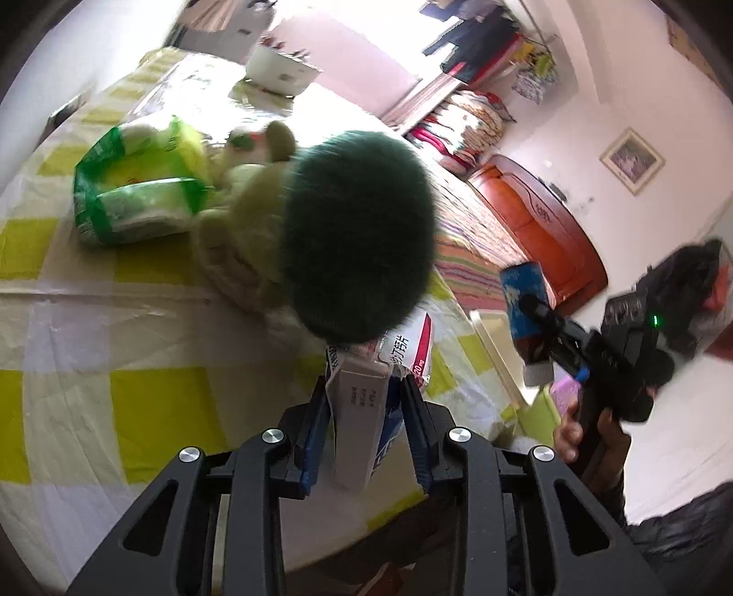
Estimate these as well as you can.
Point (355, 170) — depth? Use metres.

0.075 metres

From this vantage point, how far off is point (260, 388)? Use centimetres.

14.6 centimetres

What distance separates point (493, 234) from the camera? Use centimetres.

137.5 centimetres

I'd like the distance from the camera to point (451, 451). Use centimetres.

7.1 centimetres

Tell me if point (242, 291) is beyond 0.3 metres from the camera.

No

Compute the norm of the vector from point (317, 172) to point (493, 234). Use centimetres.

152.5 centimetres

